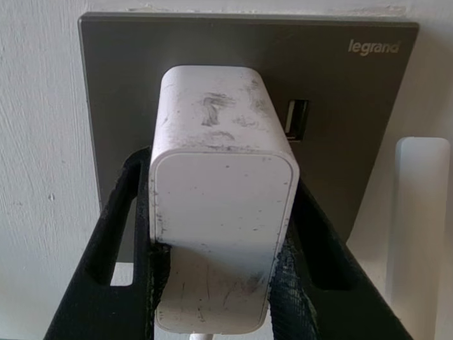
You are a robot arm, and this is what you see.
If the dark grey wall socket at (329, 62) were nudged away from the picture's centre line, which way would it travel, right or left?
A) right B) left
A)
If a scanner bar swept this photo starting at its right side, which would it pass over sooner, the white adapter at (224, 170) or the dark grey wall socket at (329, 62)?
A) the dark grey wall socket B) the white adapter
A)
